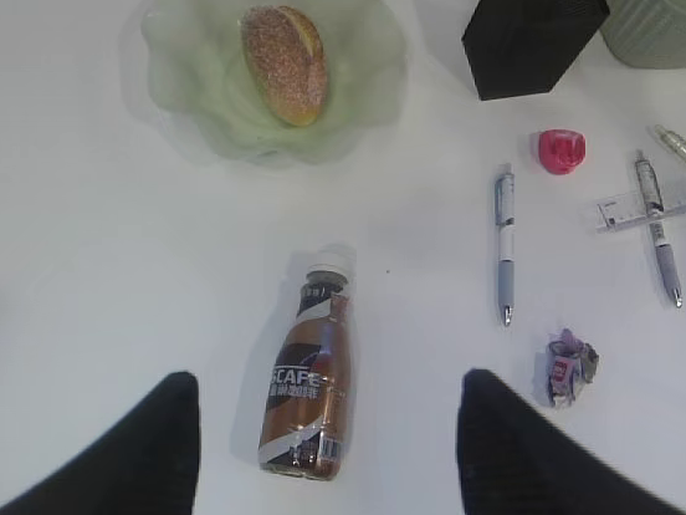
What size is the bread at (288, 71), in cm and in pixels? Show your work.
Real size: about 9.8 cm
Edges: (274, 8), (301, 125)
Apparent size = sqrt((301 - 274)^2 + (125 - 8)^2) = 120 px
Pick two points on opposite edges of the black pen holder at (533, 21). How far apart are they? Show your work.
Real size: about 11.9 cm
Edges: (462, 37), (590, 37)
Apparent size = 590 - 462 = 128 px
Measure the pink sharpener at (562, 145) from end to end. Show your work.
Real size: about 4.0 cm
Edges: (562, 129), (562, 174)
Apparent size = 174 - 129 = 45 px
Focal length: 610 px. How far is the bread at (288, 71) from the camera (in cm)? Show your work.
Distance = focal length * real size / apparent size = 610 * 9.8 / 120 = 49.8 cm
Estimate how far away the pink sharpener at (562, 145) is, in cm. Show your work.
Distance = focal length * real size / apparent size = 610 * 4.0 / 45 = 54.2 cm
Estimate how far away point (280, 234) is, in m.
0.514
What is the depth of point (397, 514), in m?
0.452
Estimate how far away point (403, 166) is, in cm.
54.7
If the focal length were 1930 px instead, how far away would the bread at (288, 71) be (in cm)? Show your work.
Distance = focal length * real size / apparent size = 1930 * 9.8 / 120 = 157.6 cm
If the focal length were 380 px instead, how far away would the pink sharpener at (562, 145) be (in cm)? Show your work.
Distance = focal length * real size / apparent size = 380 * 4.0 / 45 = 33.8 cm
